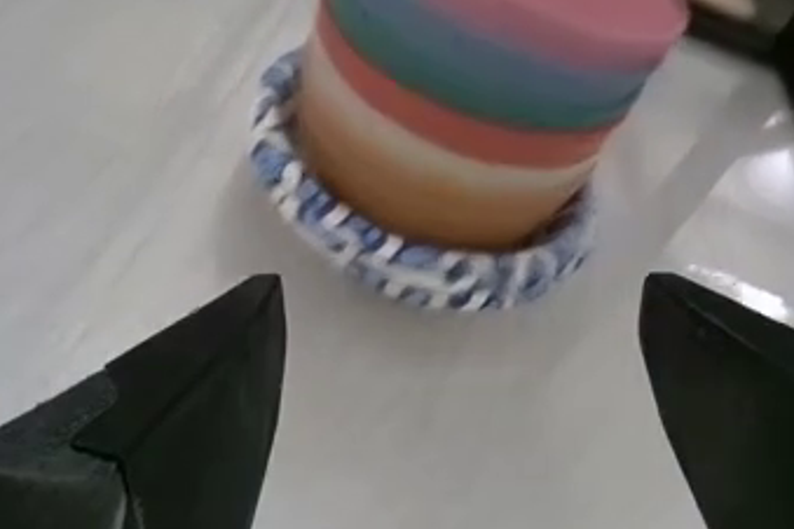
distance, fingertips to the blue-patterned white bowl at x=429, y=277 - 21.5 centimeters
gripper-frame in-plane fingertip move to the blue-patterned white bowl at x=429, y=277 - right by 0.5 centimeters and down by 9.3 centimeters
